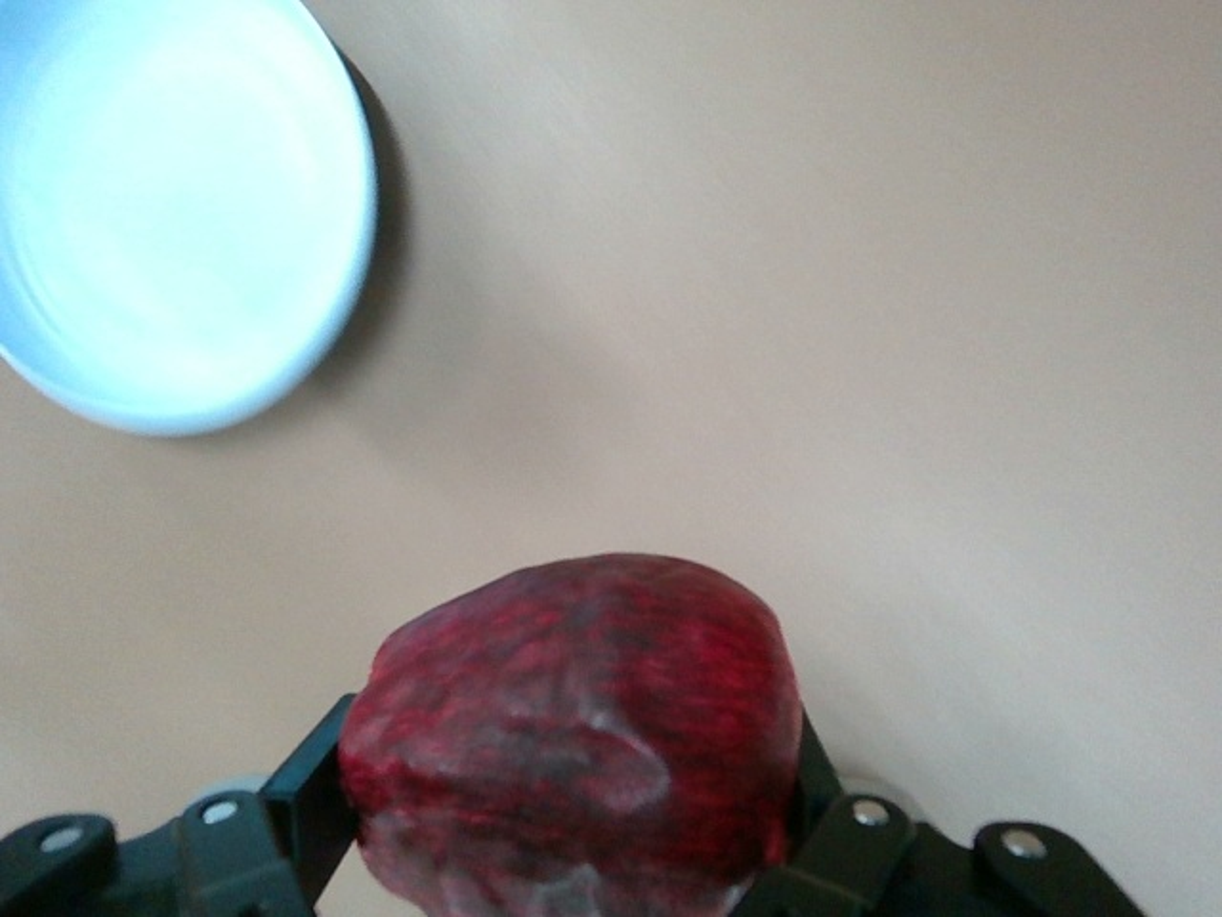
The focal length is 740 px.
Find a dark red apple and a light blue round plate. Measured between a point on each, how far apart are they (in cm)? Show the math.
Dark red apple: at (569, 740), depth ~ 10.8 cm
Light blue round plate: at (188, 182), depth ~ 32.4 cm
Offset across the image ~ 24.7 cm
Depth offset = 32.4 - 10.8 = 21.6 cm
Total distance = sqrt(offset across the image**2 + depth offset**2) = sqrt(24.7**2 + 21.6**2) = 32.8 cm
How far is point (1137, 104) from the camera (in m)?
0.284
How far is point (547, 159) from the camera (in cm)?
31.0
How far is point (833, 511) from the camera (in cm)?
31.5
